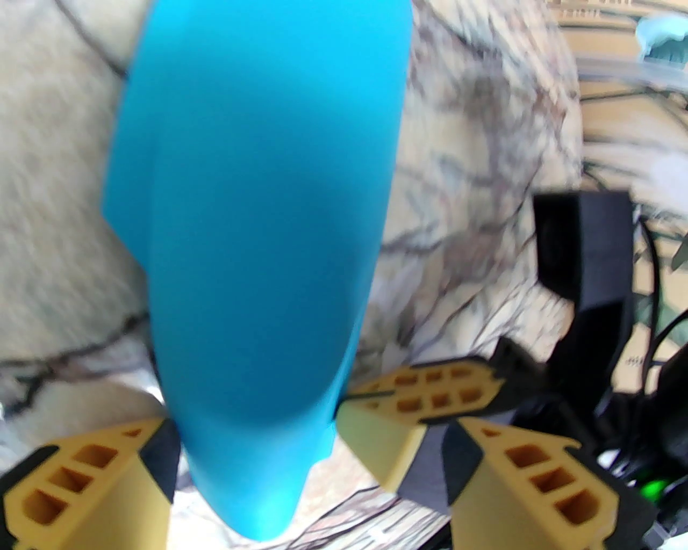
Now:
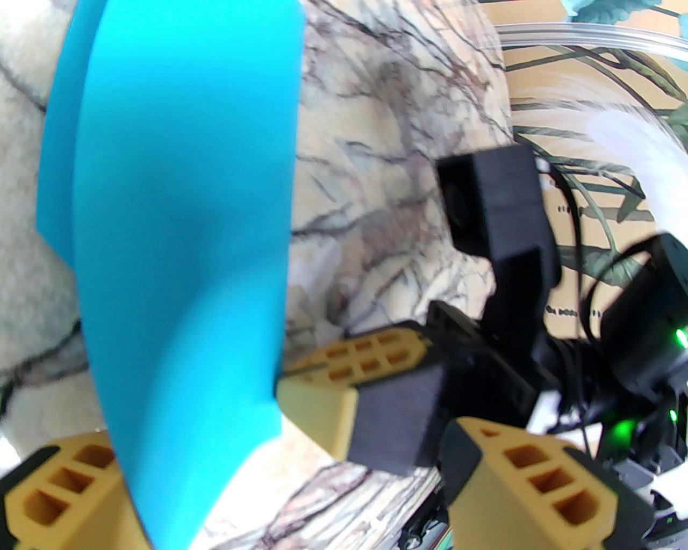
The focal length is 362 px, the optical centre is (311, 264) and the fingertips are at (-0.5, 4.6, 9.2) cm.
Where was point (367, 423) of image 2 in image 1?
[427, 461]
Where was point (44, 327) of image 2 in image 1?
[91, 319]
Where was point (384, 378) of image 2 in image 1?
[453, 417]
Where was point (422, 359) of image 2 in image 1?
[493, 400]
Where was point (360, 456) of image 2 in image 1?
[410, 491]
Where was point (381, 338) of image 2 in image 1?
[454, 371]
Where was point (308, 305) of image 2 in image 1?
[382, 325]
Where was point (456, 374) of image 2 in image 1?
[520, 420]
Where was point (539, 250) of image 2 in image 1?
[623, 302]
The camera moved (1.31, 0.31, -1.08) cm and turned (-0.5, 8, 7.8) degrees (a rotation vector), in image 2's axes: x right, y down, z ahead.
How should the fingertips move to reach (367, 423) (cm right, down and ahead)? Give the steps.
In image 1: (427, 461)
Lens distortion: too large to triangulate
Depth by eye: about 12.3 cm
Right of the camera: about 2.1 cm
Down from the camera: about 5.9 cm
From the fingertips = (right, down, depth) - fingertips = (2.1, 5.9, 12.3) - (-0.5, 4.6, 9.2) = (2.6, 1.3, 3.1) cm
Would closing now pinch that exact spot? no
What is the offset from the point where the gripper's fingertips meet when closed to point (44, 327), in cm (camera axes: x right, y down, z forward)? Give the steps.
In image 1: (91, 319)
Lens distortion: too large to triangulate
Depth by eye: about 7.8 cm
Right of the camera: about -7.5 cm
Down from the camera: about 1.8 cm
From the fingertips = (right, down, depth) - fingertips = (-7.5, 1.8, 7.8) - (-0.5, 4.6, 9.2) = (-7.0, -2.8, -1.4) cm
Would closing now pinch that exact spot? no
